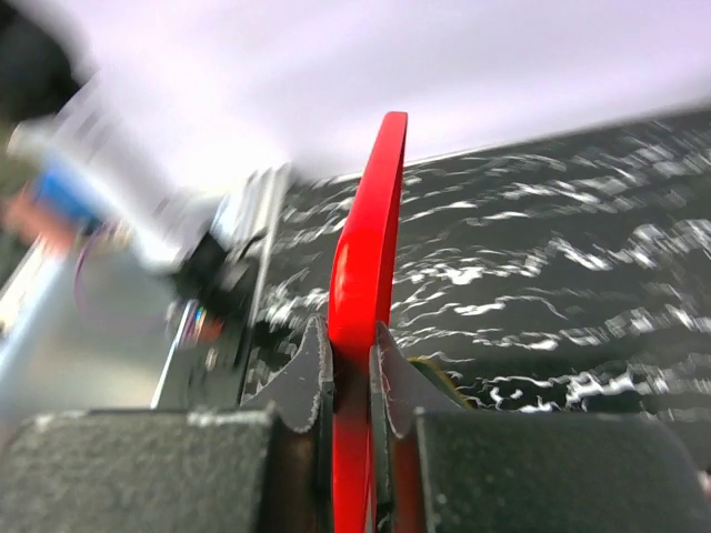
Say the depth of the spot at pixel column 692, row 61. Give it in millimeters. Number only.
614

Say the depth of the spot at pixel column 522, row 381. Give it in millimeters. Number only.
454

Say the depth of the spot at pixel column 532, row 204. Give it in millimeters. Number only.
591

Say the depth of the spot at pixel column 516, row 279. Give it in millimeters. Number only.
529

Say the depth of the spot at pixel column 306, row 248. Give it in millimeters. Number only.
672

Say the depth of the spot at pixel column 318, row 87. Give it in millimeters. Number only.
684

